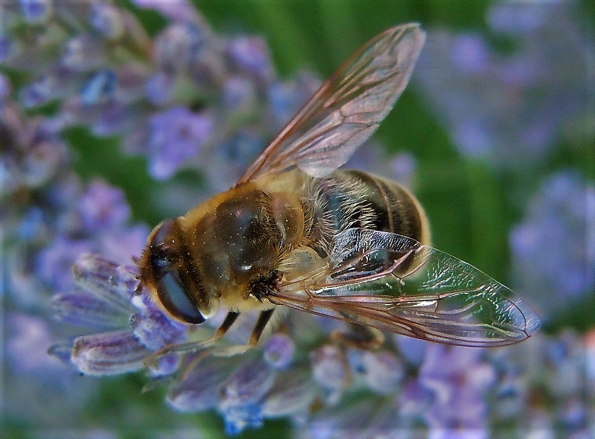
(1) What's the grasp width for the eristalis tenax fly? Measure in centimeters.
Solution: 1.6
(2) At what distance from the camera does the eristalis tenax fly appear? Measure in centimeters.
Solution: 4.7
